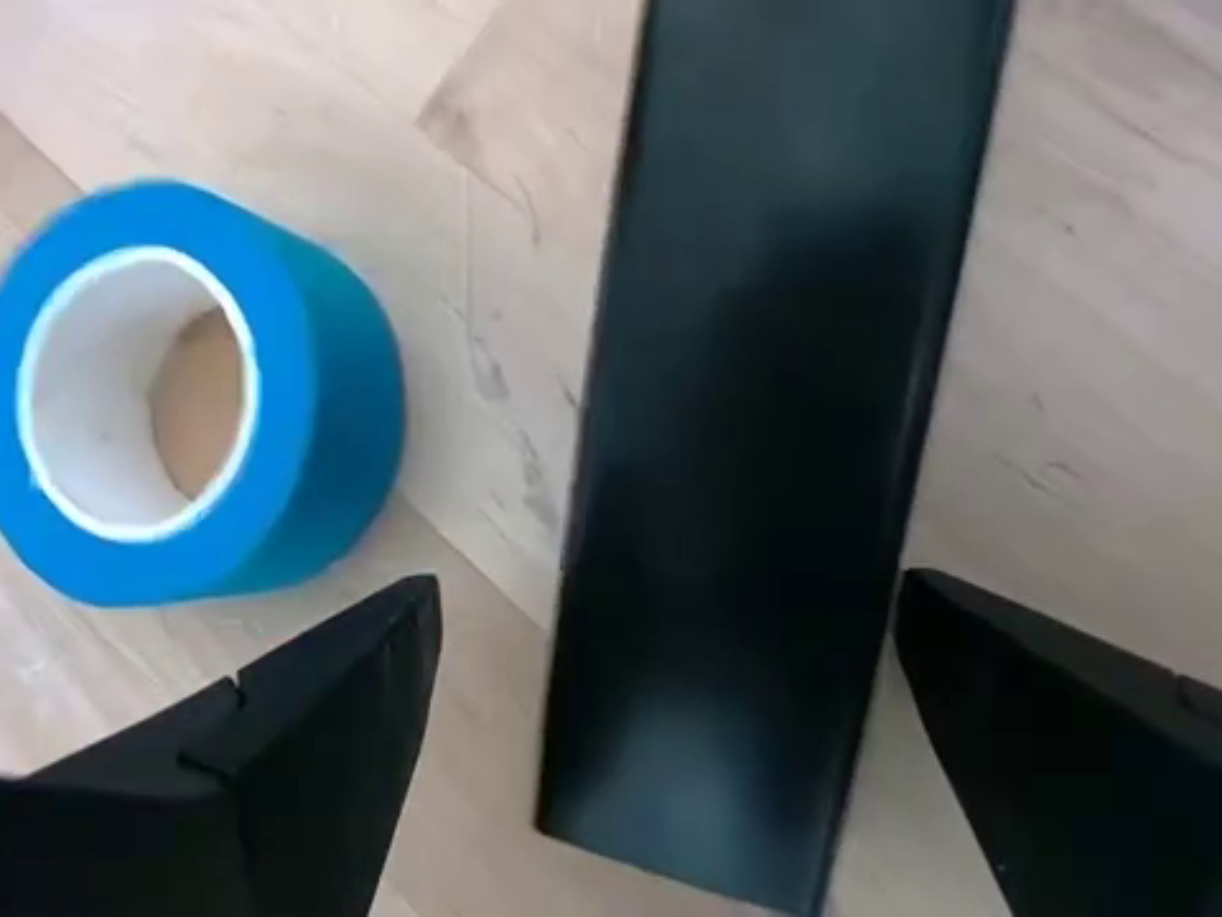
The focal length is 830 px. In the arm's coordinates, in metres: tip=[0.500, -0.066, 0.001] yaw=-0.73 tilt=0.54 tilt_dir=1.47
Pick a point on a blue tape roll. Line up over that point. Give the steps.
Blue tape roll: pixel (176, 383)
Spot straight below the gripper: (665, 606)
Error right in the image ~ -0.080 m
Error up in the image ~ 0.033 m
Image right, in the arm's axes = (cos(yaw), sin(yaw)) = (cos(-0.73), sin(-0.73)) = (0.745, -0.667)
Image up, in the arm's axes = (-sin(yaw), cos(yaw)) = (0.667, 0.745)
Move = error right * image right + error up * image up = -0.080 * (0.745, -0.667) + 0.033 * (0.667, 0.745) = (-0.038, 0.078) m
Target = tip + move = (0.500, -0.066) + (-0.038, 0.078) = (0.462, 0.012) m
Length of the move = sqrt((-0.038)**2 + 0.078**2) = 0.087 m
Lined up already (within 0.02 m)? 0.087 >= 0.02, so no
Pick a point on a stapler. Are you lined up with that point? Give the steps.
Stapler: pixel (772, 436)
Spot straight below the gripper: (665, 606)
Error right in the image ~ 0.017 m
Error up in the image ~ 0.020 m
Image right, in the arm's axes = (cos(yaw), sin(yaw)) = (cos(-0.73), sin(-0.73)) = (0.745, -0.667)
Image up, in the arm's axes = (-sin(yaw), cos(yaw)) = (0.667, 0.745)
Move = error right * image right + error up * image up = 0.017 * (0.745, -0.667) + 0.020 * (0.667, 0.745) = (0.026, 0.004) m
Target = tip + move = (0.500, -0.066) + (0.026, 0.004) = (0.526, -0.062) m
Length of the move = sqrt(0.026**2 + 0.004**2) = 0.026 m
Lined up (within 0.02 m)? 0.026 >= 0.02, so no
